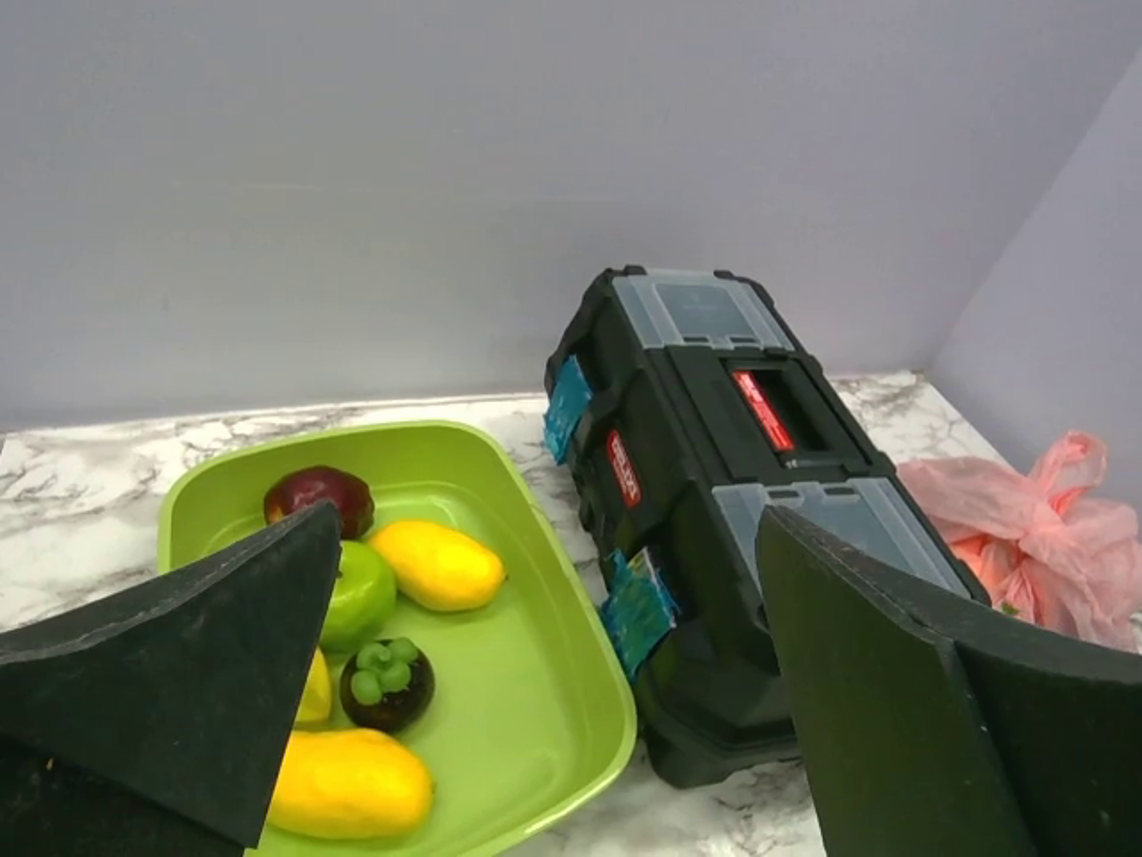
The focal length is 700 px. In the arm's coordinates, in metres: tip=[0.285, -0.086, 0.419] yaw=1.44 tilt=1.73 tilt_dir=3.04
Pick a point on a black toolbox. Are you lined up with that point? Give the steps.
Black toolbox: at (707, 420)
Where the gripper would land if lowered vertically: below the picture
Gap right in the picture ≈ 0.138 m
Gap up in the picture ≈ 0.287 m
Picture right, in the arm's axes = (cos(yaw), sin(yaw)) = (cos(1.44), sin(1.44)) = (0.130, 0.991)
Picture up, in the arm's axes = (-sin(yaw), cos(yaw)) = (-0.991, 0.130)
Move = gap right * picture right + gap up * picture up = 0.138 * (0.130, 0.991) + 0.287 * (-0.991, 0.130) = (-0.266, 0.174) m
Goal = tip + move = (0.285, -0.086) + (-0.266, 0.174) = (0.019, 0.088) m
Length of the move = sqrt((-0.266)^2 + 0.174^2) = 0.318 m
Lined up (within 0.02 m)? 0.318 >= 0.02, so no
